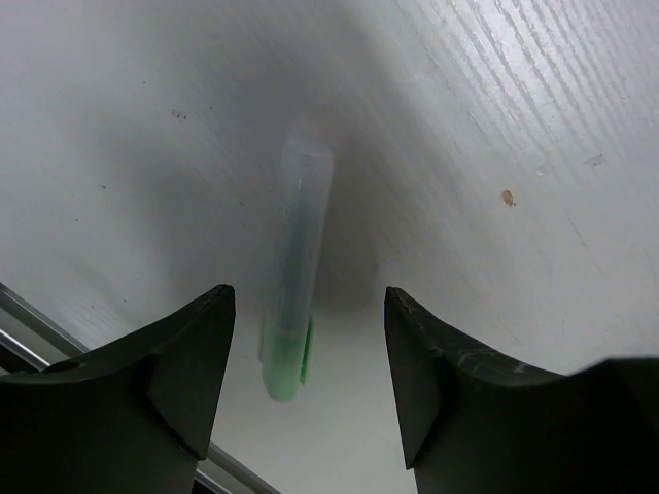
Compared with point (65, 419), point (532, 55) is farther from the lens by 66 millimetres.
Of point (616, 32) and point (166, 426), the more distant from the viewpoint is point (616, 32).
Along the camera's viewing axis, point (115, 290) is 189 millimetres out.
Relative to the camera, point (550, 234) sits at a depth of 149 millimetres.
